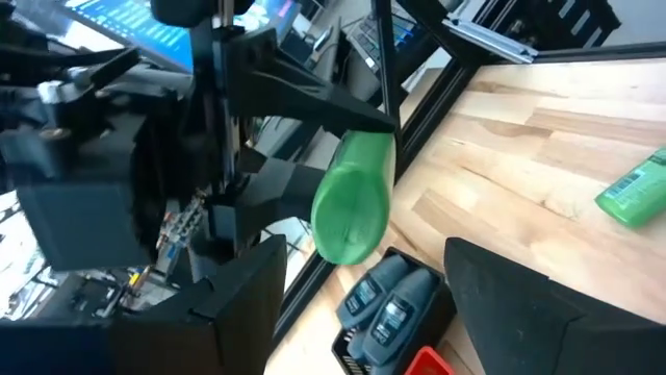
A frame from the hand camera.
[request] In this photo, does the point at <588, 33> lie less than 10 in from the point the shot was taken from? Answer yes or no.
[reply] No
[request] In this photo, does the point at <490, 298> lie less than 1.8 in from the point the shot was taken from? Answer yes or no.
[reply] No
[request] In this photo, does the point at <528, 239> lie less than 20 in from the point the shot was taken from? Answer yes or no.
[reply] Yes
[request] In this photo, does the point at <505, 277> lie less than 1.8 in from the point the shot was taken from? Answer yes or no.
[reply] No
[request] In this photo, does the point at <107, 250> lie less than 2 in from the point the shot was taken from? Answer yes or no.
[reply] No
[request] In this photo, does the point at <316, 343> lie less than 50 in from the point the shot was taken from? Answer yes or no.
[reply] Yes
